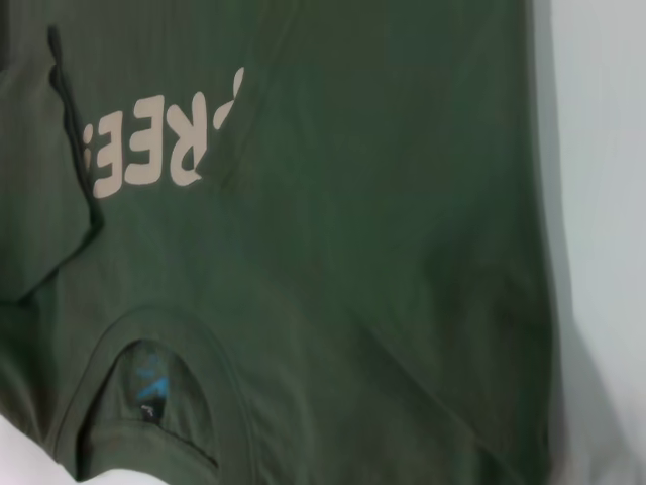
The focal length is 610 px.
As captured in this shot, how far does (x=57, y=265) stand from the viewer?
433mm

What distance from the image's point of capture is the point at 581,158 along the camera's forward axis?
8.04 inches

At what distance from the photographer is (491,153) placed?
0.22 metres

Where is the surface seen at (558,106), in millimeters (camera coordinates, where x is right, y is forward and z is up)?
(78, 210, 47)

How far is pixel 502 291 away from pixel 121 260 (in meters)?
0.25

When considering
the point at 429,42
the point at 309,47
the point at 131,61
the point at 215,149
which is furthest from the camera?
the point at 131,61

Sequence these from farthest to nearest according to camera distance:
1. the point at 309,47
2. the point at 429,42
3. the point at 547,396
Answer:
the point at 309,47, the point at 429,42, the point at 547,396

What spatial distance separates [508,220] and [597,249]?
0.101 ft

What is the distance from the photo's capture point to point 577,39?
20.8cm

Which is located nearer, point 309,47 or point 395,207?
point 395,207

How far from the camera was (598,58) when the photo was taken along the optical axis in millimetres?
203

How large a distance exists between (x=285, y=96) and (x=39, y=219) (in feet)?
0.83

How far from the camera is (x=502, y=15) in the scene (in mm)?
223

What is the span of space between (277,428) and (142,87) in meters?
0.23

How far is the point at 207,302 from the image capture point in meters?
0.32

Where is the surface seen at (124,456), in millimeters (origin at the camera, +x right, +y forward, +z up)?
(-121, 367, -126)

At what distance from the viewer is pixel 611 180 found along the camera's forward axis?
0.20m

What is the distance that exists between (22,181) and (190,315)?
238 mm

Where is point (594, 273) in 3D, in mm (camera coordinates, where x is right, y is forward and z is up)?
(86, 200, -9)

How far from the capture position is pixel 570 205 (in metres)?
0.21

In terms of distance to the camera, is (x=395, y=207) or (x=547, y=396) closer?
(x=547, y=396)

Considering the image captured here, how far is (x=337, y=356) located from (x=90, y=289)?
0.21 m

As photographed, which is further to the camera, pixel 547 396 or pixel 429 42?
pixel 429 42
